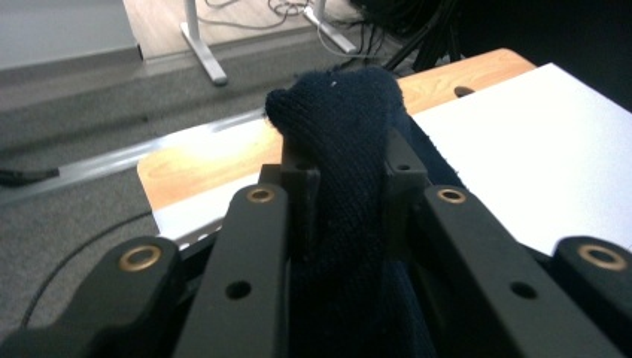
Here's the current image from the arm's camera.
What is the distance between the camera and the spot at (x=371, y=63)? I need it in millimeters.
1782mm

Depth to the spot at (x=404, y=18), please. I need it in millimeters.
1802mm

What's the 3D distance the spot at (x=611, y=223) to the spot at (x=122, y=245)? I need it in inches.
22.0in

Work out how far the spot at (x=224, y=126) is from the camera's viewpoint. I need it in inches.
51.9in

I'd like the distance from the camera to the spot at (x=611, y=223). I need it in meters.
0.423m

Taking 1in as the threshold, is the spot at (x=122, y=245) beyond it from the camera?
yes

